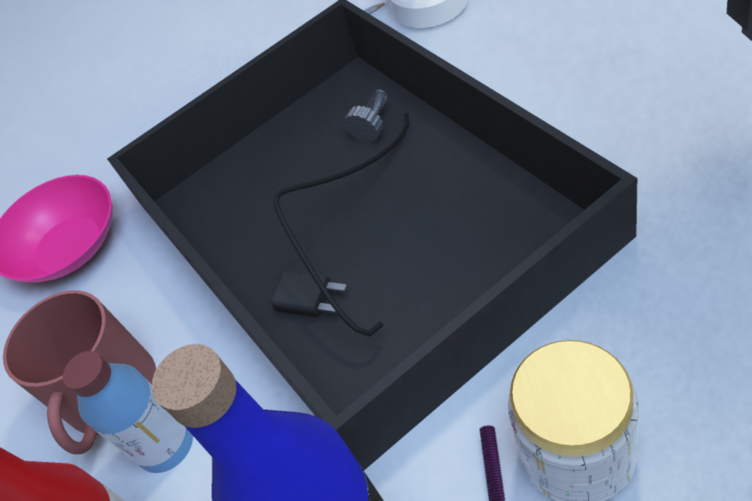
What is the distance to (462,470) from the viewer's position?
585mm

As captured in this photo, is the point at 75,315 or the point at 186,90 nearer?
the point at 75,315

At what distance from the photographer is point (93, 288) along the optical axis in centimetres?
78.8

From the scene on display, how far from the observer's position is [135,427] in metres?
0.590

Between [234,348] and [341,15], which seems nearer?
[234,348]

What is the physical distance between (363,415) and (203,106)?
15.79 inches

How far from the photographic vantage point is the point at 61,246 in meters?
0.830

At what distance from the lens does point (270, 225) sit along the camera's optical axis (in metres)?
0.777

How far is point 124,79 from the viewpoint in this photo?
3.250 ft

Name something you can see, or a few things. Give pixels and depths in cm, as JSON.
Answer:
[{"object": "bolt", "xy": [366, 118], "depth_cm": 78.4}]

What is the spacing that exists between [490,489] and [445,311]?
0.162 m

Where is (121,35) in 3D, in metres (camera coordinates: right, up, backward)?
(-0.338, 0.285, -1.053)

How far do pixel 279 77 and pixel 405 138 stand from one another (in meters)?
0.157

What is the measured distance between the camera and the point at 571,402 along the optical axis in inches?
19.39

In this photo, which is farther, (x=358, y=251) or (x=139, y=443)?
(x=358, y=251)

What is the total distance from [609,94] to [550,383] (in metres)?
0.378

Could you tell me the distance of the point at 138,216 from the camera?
0.835 metres

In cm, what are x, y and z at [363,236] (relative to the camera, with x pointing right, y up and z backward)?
(-1.2, 1.3, -73.9)
